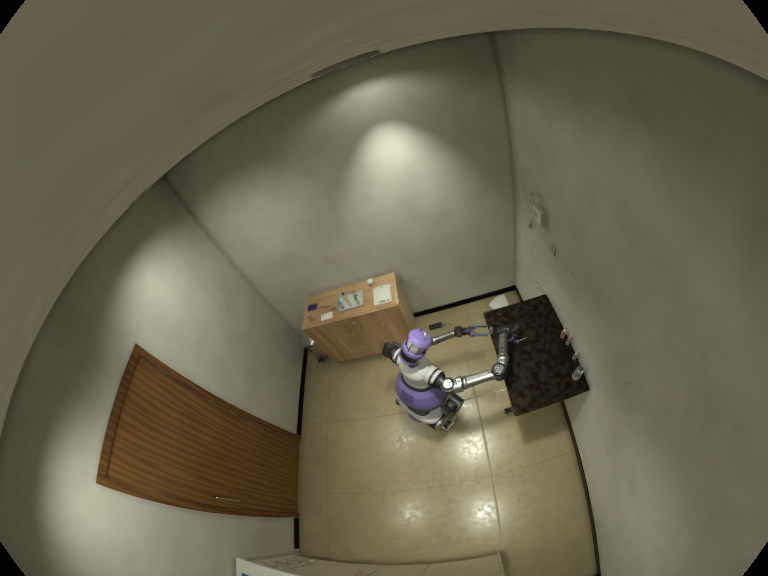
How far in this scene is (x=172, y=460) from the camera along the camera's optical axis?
1.207m

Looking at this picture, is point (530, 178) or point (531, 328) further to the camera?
point (531, 328)

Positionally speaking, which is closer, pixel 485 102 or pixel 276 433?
pixel 485 102

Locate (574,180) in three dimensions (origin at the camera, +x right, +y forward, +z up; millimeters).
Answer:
(1016, 1159, 574)

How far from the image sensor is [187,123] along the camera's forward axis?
0.381 ft

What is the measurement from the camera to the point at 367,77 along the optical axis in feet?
4.734

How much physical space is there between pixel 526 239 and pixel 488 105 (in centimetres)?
120.8

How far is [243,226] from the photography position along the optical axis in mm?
2217

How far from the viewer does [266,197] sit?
2.042 meters

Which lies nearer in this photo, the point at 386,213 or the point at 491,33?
the point at 491,33

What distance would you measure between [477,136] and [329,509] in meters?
3.550

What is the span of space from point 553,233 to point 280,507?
3302 mm

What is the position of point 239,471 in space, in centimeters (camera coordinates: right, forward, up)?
(-119.7, 172.6, -152.0)

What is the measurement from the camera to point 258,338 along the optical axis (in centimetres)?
261.8

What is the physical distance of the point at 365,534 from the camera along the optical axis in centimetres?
184.2

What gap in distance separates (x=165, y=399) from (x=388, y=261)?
2.237 meters

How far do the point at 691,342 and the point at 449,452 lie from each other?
85.22 inches

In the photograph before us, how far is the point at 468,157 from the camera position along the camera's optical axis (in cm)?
190.4

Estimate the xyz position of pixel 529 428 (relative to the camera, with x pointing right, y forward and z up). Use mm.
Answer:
(1322, 2056, -1277)

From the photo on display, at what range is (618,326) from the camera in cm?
106.3

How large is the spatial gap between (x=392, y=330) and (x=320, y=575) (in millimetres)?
2333

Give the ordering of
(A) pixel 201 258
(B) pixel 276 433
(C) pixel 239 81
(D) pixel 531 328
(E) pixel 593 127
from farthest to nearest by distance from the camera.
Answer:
(B) pixel 276 433 > (A) pixel 201 258 > (D) pixel 531 328 > (E) pixel 593 127 > (C) pixel 239 81

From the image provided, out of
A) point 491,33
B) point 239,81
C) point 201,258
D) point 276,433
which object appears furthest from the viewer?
point 276,433
